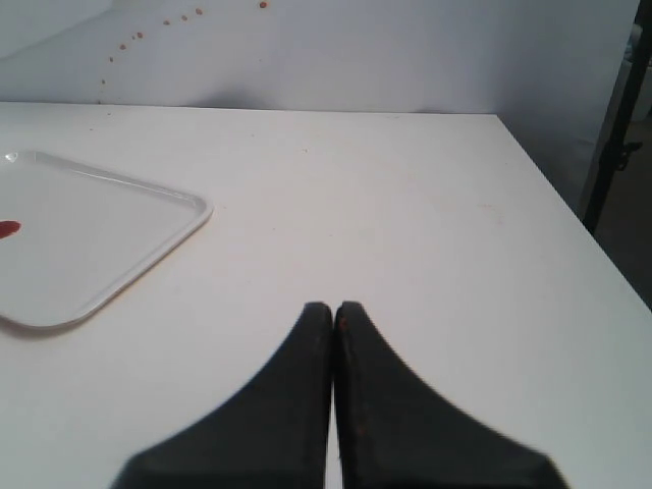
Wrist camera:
less depth (the tray at column 92, row 246 vs pixel column 70, row 359)	Pixel column 70, row 359
pixel column 195, row 23 depth estimate	0.652 m
the tray at column 92, row 246 → pixel column 494, row 368 length	0.336 m
less depth (pixel column 275, row 275 vs pixel column 83, row 39)	Pixel column 275, row 275
pixel column 494, row 368 range from camera	0.339 m
3D distance between pixel column 586, row 67 and pixel column 195, row 23	0.514 m
